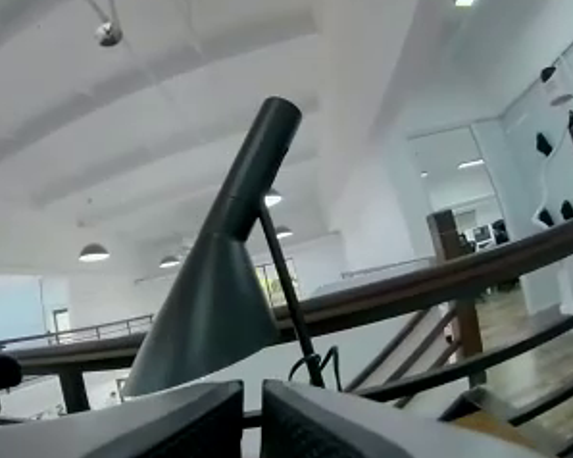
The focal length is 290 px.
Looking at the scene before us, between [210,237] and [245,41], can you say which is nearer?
[210,237]

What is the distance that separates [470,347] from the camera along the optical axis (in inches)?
74.95

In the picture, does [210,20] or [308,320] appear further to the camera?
[210,20]

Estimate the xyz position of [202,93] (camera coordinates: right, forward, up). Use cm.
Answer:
(-117.7, 388.0, 198.0)

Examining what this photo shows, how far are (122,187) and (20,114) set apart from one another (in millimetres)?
2574

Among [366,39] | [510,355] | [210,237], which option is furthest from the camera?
[366,39]

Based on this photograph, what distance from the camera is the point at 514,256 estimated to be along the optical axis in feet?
1.983

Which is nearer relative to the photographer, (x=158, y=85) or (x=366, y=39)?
(x=366, y=39)

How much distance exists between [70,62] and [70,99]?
655 mm

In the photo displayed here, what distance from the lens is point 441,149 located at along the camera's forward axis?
3.792 metres

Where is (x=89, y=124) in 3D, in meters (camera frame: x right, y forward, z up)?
(-2.824, 3.532, 1.566)

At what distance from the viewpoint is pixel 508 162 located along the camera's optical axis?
3.376 m

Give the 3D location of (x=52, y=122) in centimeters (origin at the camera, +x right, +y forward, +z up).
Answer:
(-327.6, 324.0, 157.3)

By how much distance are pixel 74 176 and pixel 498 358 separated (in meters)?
6.145

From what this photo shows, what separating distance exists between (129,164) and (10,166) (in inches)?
82.72

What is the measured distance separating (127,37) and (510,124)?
4844 mm

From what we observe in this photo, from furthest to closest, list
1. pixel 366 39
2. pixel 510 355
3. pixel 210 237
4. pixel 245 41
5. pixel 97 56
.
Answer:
1. pixel 245 41
2. pixel 97 56
3. pixel 366 39
4. pixel 510 355
5. pixel 210 237

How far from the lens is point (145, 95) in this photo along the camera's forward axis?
346.5 centimetres

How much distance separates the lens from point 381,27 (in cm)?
180.7

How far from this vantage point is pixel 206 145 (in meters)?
5.086

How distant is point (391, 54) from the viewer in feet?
6.000

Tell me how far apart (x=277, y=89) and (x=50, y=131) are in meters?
3.495

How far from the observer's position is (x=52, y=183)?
4506mm
